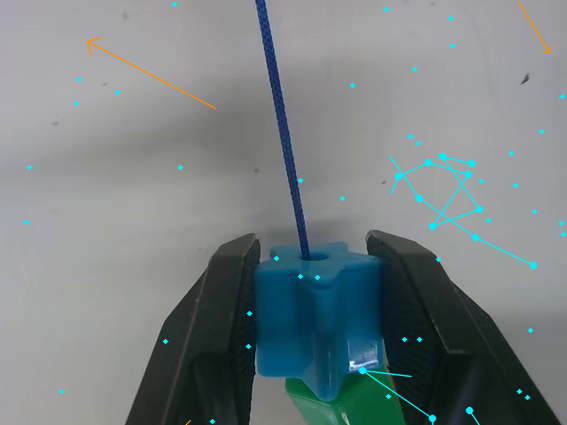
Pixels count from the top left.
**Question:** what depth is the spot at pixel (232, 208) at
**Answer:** Maybe 0.121 m.

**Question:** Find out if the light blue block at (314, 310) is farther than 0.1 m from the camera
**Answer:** no

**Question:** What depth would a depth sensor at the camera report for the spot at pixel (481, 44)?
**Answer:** Its depth is about 0.110 m.

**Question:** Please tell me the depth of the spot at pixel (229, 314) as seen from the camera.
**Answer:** Roughly 0.063 m.

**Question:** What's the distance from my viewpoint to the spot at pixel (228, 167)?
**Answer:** I'd estimate 0.117 m.

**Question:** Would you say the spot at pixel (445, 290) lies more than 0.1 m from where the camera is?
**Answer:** no

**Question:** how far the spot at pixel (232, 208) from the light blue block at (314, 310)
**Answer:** Approximately 0.053 m.

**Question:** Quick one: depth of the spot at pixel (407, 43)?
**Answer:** The spot at pixel (407, 43) sits about 0.110 m away.

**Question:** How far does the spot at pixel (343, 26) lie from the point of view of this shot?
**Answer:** The camera is 0.109 m from the spot at pixel (343, 26).

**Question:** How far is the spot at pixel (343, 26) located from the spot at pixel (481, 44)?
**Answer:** Straight line: 0.044 m.

